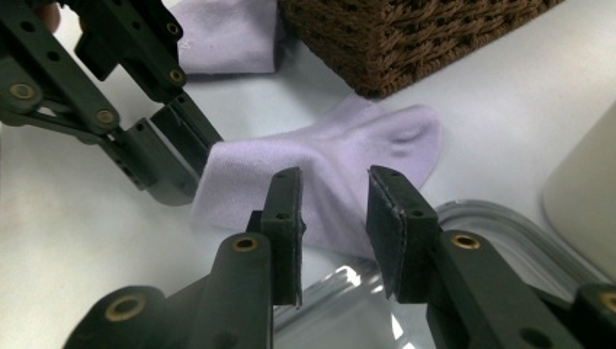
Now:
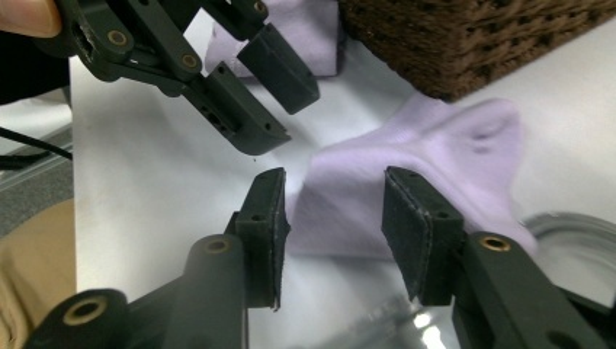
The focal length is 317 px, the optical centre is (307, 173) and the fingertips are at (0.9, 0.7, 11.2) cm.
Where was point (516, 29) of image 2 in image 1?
[435, 30]
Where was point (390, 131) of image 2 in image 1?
[320, 127]
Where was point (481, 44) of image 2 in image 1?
[401, 44]
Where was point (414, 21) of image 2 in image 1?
[342, 20]
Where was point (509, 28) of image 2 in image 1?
[427, 29]
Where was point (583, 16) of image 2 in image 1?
[498, 20]
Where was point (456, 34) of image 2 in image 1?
[375, 34]
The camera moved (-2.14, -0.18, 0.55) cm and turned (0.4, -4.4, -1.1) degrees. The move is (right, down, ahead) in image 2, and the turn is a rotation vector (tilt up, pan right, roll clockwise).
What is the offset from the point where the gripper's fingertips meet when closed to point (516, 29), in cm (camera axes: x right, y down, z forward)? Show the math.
Same point in image 1: (435, 30)
Lens distortion: small
Without the rotation = (435, 30) rotated by (-0.4, 4.4, 1.1) degrees = (467, 30)
Disparity in x = 467 - 516 = -49 px
Pixels from centre = 467 - 307 = 160 px
Depth = (focal length * move right - pixels from centre * move ahead) / disparity = (317 * (-2.14) - 160 * 0.55) / (-49) = (-678.38 - 88) / (-49) = -766.38 / (-49) = 15.6 cm
Right of the camera ≈ 10.4 cm
Down from the camera ≈ -7.2 cm
From the fingertips = (right, down, depth) - fingertips = (10.4, -7.2, 15.6) - (0.9, 0.7, 11.2) = (9.5, -7.9, 4.4) cm
Between the fingers? no
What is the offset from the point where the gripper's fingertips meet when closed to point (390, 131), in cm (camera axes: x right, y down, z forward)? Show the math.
Same point in image 1: (320, 127)
Lens distortion: small
Without the rotation = (320, 127) rotated by (-0.4, 4.4, 1.1) degrees = (345, 129)
Disparity in x = 345 - 390 = -45 px
Pixels from centre = 345 - 307 = 38 px
Depth = (focal length * move right - pixels from centre * move ahead) / disparity = (317 * (-2.14) - 38 * 0.55) / (-45) = (-678.38 - 20.9) / (-45) = -699.28 / (-45) = 15.5 cm
Right of the camera = (x - centre x) * depth / focal length = (390 - 307) * 15.5 / 317 = 4.1 cm
Down from the camera = (y - centre y) * depth / focal length = (131 - 173) * 15.5 / 317 = -2.1 cm
From the fingertips = (right, down, depth) - fingertips = (4.1, -2.1, 15.5) - (0.9, 0.7, 11.2) = (3.2, -2.8, 4.3) cm
Between the fingers? no
